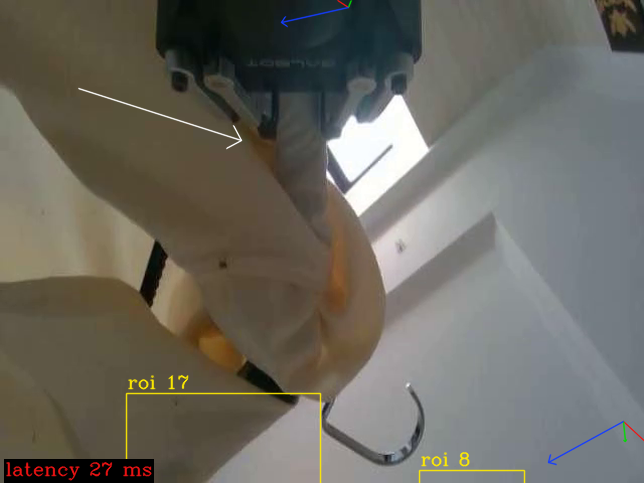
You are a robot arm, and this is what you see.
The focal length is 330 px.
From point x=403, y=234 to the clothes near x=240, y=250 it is 10.0 feet.
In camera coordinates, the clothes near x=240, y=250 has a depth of 0.6 feet.
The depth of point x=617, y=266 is 4.9 feet.
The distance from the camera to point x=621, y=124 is 6.6 feet.
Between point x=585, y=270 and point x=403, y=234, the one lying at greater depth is point x=403, y=234.
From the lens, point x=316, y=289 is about 0.6 feet away.
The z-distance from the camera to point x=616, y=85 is 7.1 feet.
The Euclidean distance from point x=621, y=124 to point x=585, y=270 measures 3.1 feet.
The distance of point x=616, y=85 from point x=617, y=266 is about 4.2 feet.
